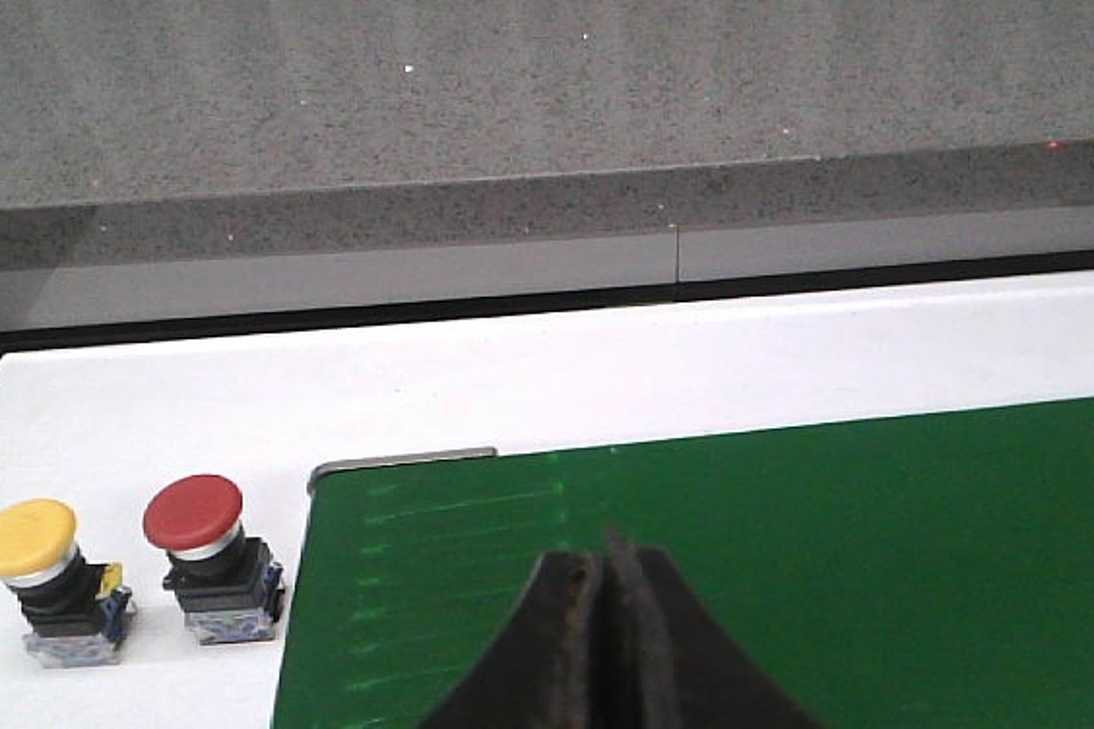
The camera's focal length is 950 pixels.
Taking depth into account, the yellow button at pixel (28, 538) and the green conveyor belt at pixel (965, 580) are 0.36m apart.
The width across the red button at pixel (193, 512) works out to 0.04m.
